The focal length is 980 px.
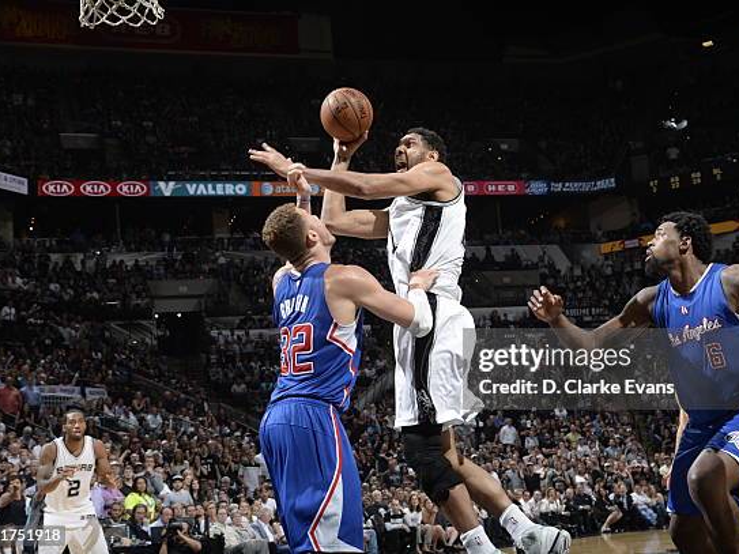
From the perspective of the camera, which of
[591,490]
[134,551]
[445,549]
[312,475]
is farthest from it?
[591,490]

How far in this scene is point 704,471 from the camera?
190 inches

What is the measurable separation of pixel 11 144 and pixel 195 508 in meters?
19.1

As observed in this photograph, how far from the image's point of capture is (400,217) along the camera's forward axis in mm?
5642

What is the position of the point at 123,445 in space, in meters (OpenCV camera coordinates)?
(-3.79, 2.59, 15.10)

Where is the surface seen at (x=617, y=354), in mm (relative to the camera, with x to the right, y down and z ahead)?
(5781, 1810, 22708)

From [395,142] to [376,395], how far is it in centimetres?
1210

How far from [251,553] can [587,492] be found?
22.4ft

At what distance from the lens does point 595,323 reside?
2686 cm

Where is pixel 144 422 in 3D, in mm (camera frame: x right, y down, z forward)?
(-3819, 2477, 16700)

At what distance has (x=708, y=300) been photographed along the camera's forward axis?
5.24 metres

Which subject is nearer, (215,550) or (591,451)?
(215,550)

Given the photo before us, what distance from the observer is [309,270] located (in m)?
4.53

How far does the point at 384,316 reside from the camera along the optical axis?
440cm

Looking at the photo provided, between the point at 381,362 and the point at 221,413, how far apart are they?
4.81 metres

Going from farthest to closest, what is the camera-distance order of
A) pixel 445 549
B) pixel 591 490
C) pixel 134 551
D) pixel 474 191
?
pixel 474 191
pixel 591 490
pixel 445 549
pixel 134 551

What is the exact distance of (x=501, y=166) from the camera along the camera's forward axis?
33545 millimetres

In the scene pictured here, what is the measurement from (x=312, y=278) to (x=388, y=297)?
14.9 inches

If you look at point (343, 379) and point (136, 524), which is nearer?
point (343, 379)

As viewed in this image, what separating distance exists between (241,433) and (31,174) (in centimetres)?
1280

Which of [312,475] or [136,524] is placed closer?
[312,475]

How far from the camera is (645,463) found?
18063mm

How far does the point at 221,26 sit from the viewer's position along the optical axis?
34.4 m
